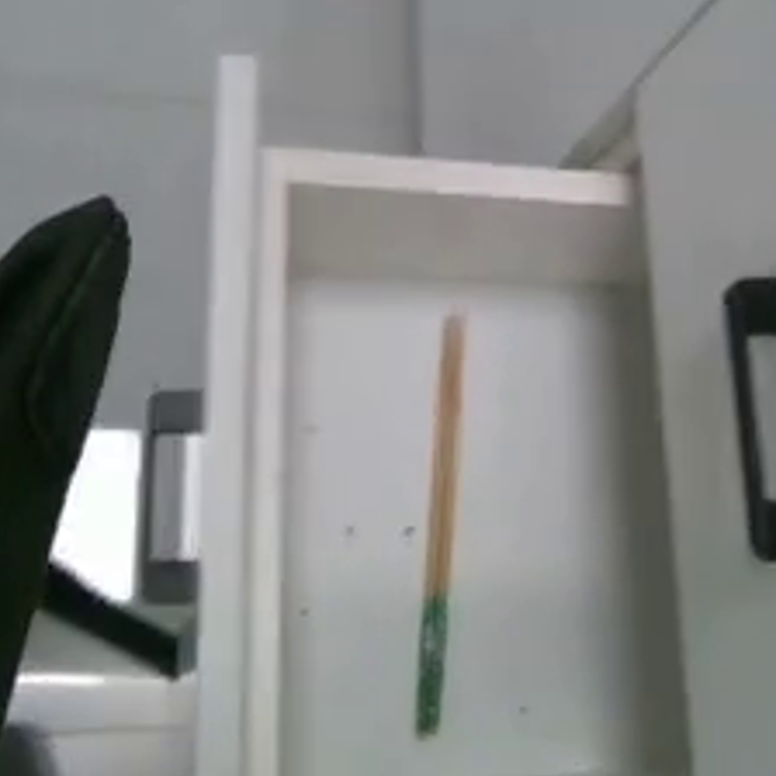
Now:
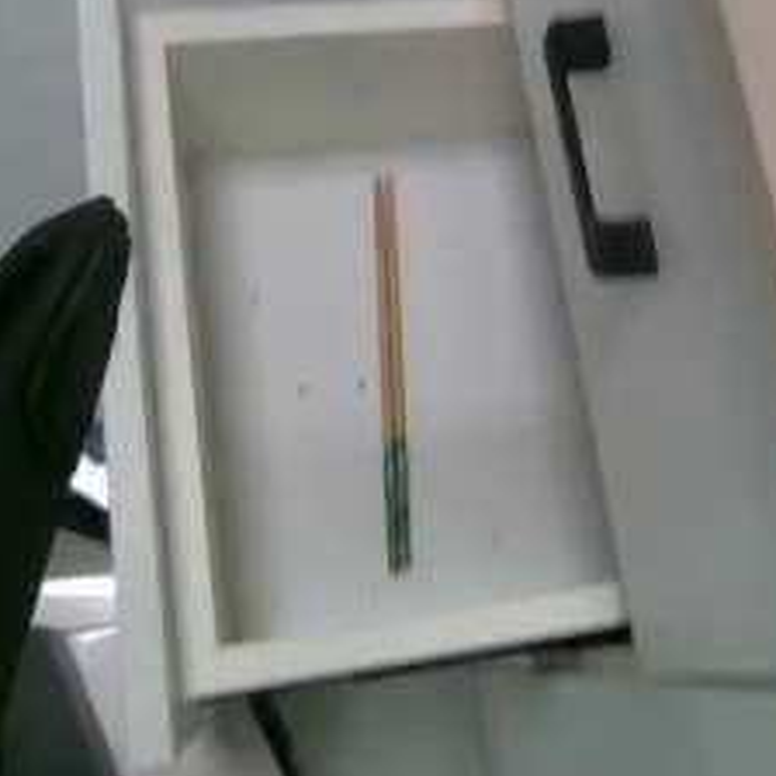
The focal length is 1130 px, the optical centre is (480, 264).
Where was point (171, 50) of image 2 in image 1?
[293, 187]
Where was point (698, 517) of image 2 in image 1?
out of view
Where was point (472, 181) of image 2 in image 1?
[540, 329]
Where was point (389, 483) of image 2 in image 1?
[427, 641]
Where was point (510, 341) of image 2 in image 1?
[561, 504]
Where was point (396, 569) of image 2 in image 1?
[423, 731]
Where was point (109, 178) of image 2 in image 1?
[225, 329]
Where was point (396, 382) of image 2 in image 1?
[443, 533]
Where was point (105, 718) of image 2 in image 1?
out of view
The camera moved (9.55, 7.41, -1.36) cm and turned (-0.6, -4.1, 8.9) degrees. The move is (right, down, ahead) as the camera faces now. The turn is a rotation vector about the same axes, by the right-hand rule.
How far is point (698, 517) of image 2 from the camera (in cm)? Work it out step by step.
Match in image 1: out of view, so can't triangulate
Depth ≈ 37.5 cm
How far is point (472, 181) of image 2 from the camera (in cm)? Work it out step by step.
Match in image 1: (540, 329)
Lens distortion: small
Without the rotation = (540, 329) rotated by (0.6, 4.1, -8.9) degrees = (630, 301)
Shift in x = 630 - 472 = 158 px
Pixels from centre = 630 - 480 = 150 px
Depth = (focal length × move right - pixels from centre × move ahead) / shift = (1130 × 9.55 - 150 × (-1.36)) / 158 = (10791.5 - (-204)) / 158 = 10995.5 / 158 = 69.6 cm
